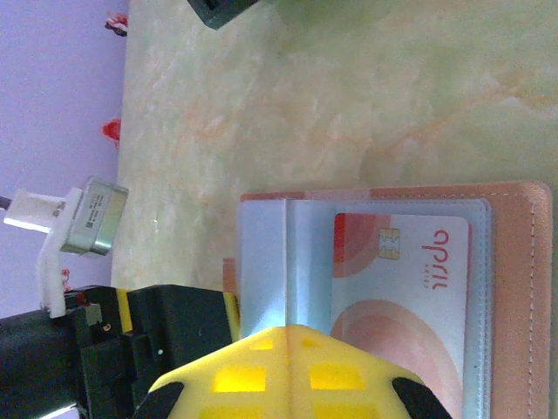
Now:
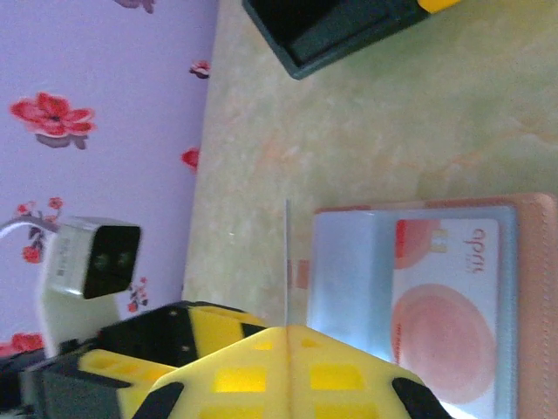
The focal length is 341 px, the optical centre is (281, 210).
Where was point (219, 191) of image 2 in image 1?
[141, 170]
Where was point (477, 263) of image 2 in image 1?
[438, 276]
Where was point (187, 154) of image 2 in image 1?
[108, 125]
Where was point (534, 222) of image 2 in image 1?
[517, 221]
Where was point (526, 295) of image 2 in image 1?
[504, 323]
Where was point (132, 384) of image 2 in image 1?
out of view
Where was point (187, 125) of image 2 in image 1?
[107, 91]
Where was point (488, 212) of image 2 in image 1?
[454, 207]
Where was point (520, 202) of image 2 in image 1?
[497, 192]
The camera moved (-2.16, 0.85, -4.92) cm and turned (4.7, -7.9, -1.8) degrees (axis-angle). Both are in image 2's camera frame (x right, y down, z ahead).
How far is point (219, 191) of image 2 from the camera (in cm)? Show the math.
Match in image 1: (141, 170)
Lens distortion: small
Corrected for the turn = (141, 170) rotated by (-4.7, 7.9, 1.8) degrees = (195, 196)
Disparity in x = 195 − 219 = -24 px
Pixels from centre = 195 − 281 = -86 px
Depth = (focal length × move right − pixels from centre × move ahead) ÷ disparity = (341 × (-2.16) − (-86) × (-4.92)) ÷ (-24) = (-736.56 − 423.12) ÷ (-24) = -1159.68 ÷ (-24) = 48.3 cm
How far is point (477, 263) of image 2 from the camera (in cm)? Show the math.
Match in image 1: (438, 276)
Lens distortion: small
Corrected for the turn = (438, 276) rotated by (-4.7, 7.9, 1.8) degrees = (501, 318)
Disparity in y = 318 − 263 = 55 px
Pixels from centre = 318 − 210 = 108 px
Depth = (focal length × move down − pixels from centre × move ahead) ÷ disparity = (341 × 0.85 − 108 × (-4.92)) ÷ 55 = (289.85 − (-531.36)) ÷ 55 = 821.21 ÷ 55 = 14.9 cm
